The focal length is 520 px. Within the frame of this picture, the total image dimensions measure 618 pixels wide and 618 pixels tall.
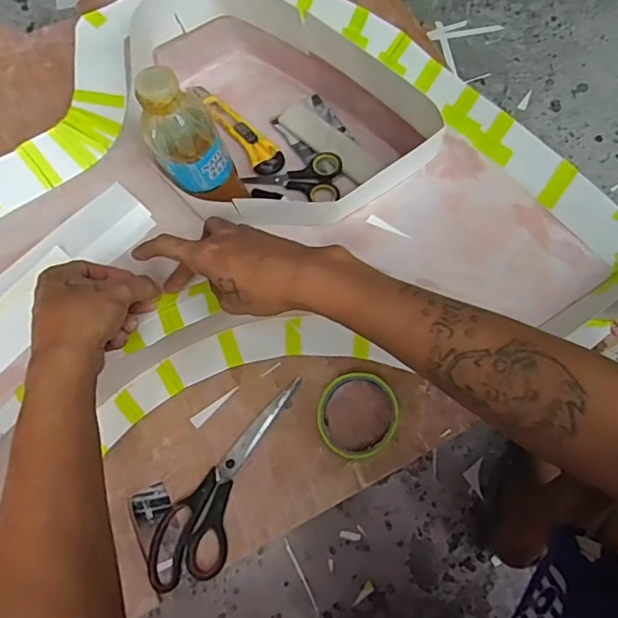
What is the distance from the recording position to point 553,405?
0.949 ft

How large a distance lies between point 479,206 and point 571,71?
0.674m

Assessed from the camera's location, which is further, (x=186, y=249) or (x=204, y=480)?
(x=204, y=480)

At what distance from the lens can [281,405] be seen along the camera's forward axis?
0.592m

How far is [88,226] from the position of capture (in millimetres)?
522

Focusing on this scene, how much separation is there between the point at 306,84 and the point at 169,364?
375 millimetres

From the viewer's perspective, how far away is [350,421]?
0.577m

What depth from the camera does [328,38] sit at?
53.1 cm

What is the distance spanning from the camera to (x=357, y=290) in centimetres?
35.4

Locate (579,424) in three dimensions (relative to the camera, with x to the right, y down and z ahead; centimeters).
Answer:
(15.3, 6.5, 28.2)

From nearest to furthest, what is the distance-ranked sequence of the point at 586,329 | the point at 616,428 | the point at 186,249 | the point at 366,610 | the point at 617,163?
the point at 616,428 < the point at 186,249 < the point at 586,329 < the point at 366,610 < the point at 617,163

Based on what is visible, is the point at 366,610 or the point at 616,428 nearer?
the point at 616,428

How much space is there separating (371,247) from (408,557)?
1.610ft

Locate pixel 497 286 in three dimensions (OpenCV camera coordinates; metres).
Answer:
(0.175, -0.021, 0.460)

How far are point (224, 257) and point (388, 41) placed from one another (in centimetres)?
32.1

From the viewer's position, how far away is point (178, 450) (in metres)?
0.596

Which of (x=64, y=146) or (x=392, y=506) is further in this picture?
(x=392, y=506)

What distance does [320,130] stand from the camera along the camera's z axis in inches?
23.97

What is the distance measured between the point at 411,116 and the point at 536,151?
13.1 centimetres

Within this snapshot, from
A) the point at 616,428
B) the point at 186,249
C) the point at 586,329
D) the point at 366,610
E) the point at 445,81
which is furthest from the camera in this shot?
the point at 366,610

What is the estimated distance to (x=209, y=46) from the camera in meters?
0.661

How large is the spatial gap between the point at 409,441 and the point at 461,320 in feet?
0.900

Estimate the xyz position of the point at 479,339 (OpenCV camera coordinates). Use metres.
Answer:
(0.108, 0.018, 0.315)
